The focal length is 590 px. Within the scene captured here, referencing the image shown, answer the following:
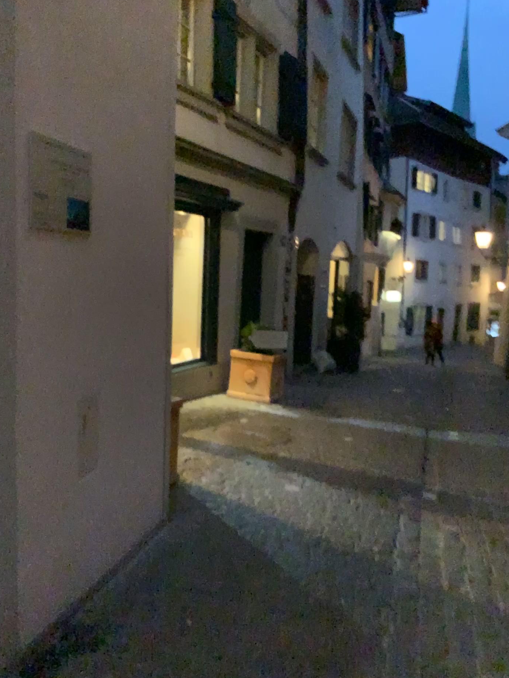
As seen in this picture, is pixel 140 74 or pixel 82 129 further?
pixel 140 74

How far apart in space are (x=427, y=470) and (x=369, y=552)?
1.55 metres

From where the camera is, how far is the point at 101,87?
2223 mm

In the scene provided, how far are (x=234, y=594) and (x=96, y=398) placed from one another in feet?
3.23

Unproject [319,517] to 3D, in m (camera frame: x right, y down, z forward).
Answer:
(0.37, 1.00, 3.36)

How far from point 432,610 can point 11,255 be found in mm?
2120

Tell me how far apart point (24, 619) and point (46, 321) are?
987mm

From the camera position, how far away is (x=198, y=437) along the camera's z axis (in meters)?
4.74

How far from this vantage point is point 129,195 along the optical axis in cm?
253

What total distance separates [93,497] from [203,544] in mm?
753

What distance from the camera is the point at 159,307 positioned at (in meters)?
2.73

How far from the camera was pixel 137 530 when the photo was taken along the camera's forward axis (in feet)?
9.22

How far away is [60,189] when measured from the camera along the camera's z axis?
6.45 ft

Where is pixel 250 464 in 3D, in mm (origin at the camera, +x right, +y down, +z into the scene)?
(-26, 884, 4174)

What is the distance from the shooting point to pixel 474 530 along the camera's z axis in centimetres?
331

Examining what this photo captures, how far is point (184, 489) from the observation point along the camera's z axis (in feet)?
11.9

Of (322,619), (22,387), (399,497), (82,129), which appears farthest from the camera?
(399,497)

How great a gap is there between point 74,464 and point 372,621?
51.4 inches

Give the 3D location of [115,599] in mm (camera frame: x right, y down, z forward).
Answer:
(-543, 1021, 2332)

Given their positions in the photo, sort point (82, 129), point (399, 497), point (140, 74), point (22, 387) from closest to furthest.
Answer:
point (22, 387), point (82, 129), point (140, 74), point (399, 497)

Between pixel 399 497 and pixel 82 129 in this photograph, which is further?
pixel 399 497

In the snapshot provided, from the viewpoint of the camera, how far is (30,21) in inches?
68.8

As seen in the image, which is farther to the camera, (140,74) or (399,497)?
(399,497)
